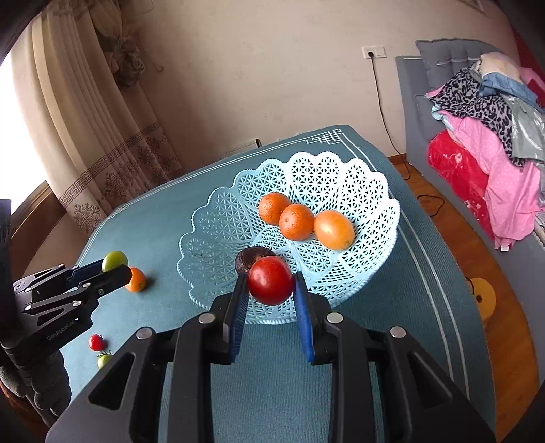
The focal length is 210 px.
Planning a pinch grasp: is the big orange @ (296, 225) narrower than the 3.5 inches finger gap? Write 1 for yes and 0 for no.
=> 1
